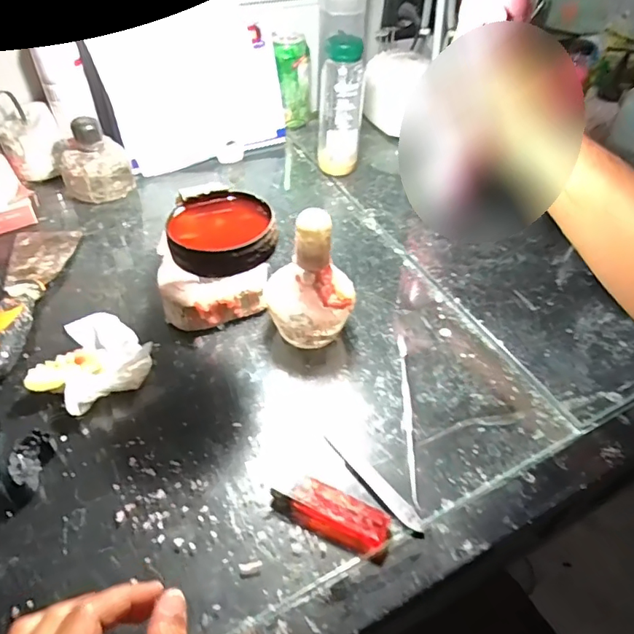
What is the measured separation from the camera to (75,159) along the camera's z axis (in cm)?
55.3

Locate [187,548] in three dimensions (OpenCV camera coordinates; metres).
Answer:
(-0.084, 0.150, 0.325)

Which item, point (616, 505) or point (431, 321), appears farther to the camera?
point (616, 505)

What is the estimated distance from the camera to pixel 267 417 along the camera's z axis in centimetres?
39.5

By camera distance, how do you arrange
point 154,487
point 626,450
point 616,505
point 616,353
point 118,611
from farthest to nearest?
point 616,505
point 616,353
point 626,450
point 154,487
point 118,611

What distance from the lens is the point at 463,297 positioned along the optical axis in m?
0.498

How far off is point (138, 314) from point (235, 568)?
0.809 feet

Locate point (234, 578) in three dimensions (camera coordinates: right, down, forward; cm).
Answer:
(-5.2, 16.4, 31.4)

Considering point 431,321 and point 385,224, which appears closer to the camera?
point 431,321

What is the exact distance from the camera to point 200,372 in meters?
0.424

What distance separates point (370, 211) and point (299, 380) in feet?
0.851

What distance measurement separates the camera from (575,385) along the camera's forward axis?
427mm

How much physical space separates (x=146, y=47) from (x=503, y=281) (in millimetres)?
480

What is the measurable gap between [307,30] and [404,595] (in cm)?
68.3

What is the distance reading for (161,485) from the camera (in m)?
0.352

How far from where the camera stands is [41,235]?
534 millimetres

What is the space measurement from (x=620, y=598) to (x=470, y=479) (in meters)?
0.948

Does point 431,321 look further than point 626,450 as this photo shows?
Yes

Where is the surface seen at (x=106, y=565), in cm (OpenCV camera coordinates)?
(-13.3, 15.7, 31.5)

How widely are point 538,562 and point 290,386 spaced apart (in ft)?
3.113

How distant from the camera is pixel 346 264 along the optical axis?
20.74 inches

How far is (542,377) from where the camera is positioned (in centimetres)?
43.4

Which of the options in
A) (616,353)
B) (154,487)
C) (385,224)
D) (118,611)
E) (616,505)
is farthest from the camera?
(616,505)
